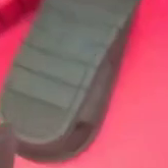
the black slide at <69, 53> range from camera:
30.7 centimeters
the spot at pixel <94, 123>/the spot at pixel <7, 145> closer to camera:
the spot at pixel <7, 145>
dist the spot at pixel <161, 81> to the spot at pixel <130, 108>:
4.8 centimeters
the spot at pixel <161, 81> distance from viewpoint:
38.1 centimeters
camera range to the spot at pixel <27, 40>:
31.3 centimeters
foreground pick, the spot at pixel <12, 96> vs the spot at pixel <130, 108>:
the spot at pixel <12, 96>
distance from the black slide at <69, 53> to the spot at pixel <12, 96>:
6.5 centimeters
